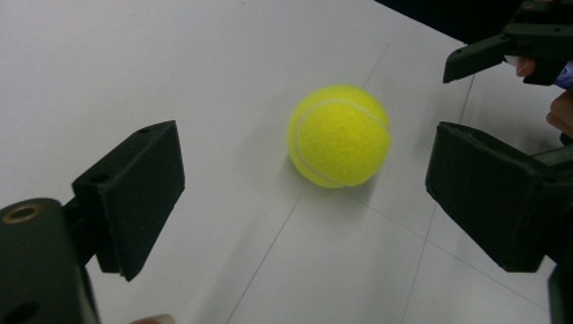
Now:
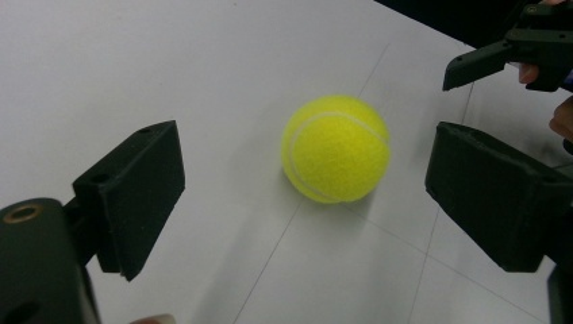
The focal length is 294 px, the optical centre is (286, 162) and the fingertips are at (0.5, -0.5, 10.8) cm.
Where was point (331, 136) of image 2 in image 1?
[335, 121]
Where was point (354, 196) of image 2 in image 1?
[357, 180]
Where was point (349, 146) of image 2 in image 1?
[352, 130]
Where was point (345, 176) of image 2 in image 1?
[348, 159]
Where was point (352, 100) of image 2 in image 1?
[354, 89]
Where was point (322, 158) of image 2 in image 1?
[326, 142]
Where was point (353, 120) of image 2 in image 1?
[356, 107]
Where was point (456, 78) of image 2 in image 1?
[456, 71]
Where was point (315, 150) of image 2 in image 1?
[320, 134]
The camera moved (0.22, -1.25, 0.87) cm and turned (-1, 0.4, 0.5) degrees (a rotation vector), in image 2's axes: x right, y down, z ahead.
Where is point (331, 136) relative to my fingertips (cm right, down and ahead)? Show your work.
Match in image 1: (335, 121)
Lens distortion: small
Without the rotation = (335, 121) rotated by (1, -0.4, -0.5) degrees = (333, 115)
Disparity in y = 115 − 136 = -21 px
Pixels from centre = 115 − 162 = -47 px
Depth = (focal length × move down − pixels from centre × move ahead) ÷ disparity = (294 × (-1.25) − (-47) × 0.87) ÷ (-21) = (-367.5 − (-40.89)) ÷ (-21) = -326.61 ÷ (-21) = 15.6 cm
Right of the camera = (x − centre x) × depth ÷ focal length = (331 − 286) × 15.6 ÷ 294 = 2.4 cm
Down from the camera = (y − centre y) × depth ÷ focal length = (136 − 162) × 15.6 ÷ 294 = -1.4 cm
Offset = (right, down, depth) − fingertips = (2.4, -1.4, 15.6) − (0.5, -0.5, 10.8) = (1.9, -0.9, 4.8) cm
Between the fingers? no
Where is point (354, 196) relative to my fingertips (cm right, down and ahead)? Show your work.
Match in image 1: (357, 180)
Lens distortion: small
Without the rotation = (357, 180) rotated by (1, -0.4, -0.5) degrees = (355, 174)
Disparity in y = 174 − 196 = -22 px
Pixels from centre = 174 − 162 = 12 px
Depth = (focal length × move down − pixels from centre × move ahead) ÷ disparity = (294 × (-1.25) − 12 × 0.87) ÷ (-22) = (-367.5 − 10.44) ÷ (-22) = -377.94 ÷ (-22) = 17.2 cm
Right of the camera = (x − centre x) × depth ÷ focal length = (354 − 286) × 17.2 ÷ 294 = 4.0 cm
Down from the camera = (y − centre y) × depth ÷ focal length = (196 − 162) × 17.2 ÷ 294 = 2.0 cm
Offset = (right, down, depth) − fingertips = (4.0, 2.0, 17.2) − (0.5, -0.5, 10.8) = (3.5, 2.5, 6.4) cm
Between the fingers? no
